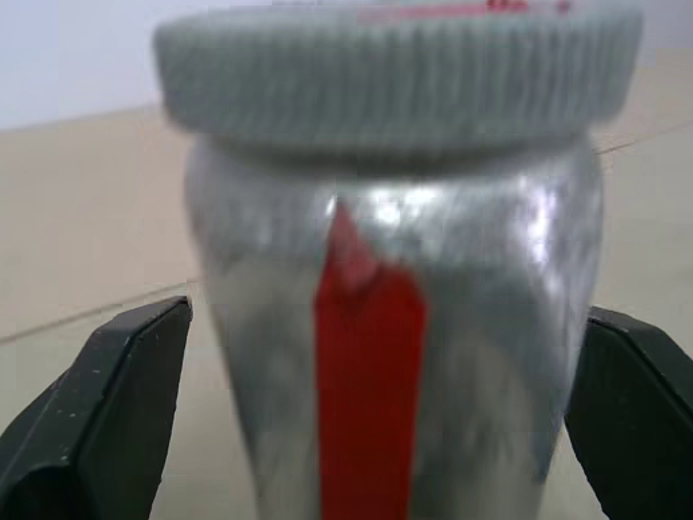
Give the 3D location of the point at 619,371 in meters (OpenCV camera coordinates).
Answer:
(0.040, 0.016, 0.077)

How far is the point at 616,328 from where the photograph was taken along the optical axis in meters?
0.079

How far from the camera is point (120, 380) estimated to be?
0.213 ft

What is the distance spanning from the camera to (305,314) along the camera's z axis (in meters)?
0.065

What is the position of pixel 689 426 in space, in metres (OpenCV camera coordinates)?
(0.041, 0.020, 0.063)

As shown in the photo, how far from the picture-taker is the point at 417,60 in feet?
0.222

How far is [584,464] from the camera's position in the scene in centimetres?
8.3

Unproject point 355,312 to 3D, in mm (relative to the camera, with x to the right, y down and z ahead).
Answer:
(1, 6, 63)

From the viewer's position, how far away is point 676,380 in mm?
69

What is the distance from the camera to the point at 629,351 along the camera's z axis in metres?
0.075

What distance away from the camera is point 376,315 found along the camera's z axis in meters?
0.063

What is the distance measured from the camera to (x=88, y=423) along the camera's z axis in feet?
0.192
